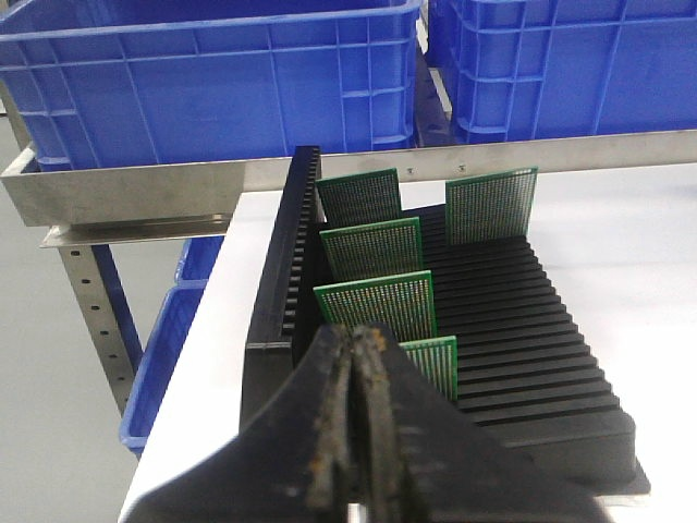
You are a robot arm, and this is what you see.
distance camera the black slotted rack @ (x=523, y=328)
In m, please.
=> 0.323 m.
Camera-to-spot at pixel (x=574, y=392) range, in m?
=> 0.275 m.
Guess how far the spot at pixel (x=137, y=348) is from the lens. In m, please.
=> 0.920 m.
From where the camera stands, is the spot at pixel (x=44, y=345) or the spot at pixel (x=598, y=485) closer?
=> The spot at pixel (x=598, y=485).
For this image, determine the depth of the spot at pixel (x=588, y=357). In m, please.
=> 0.294 m.
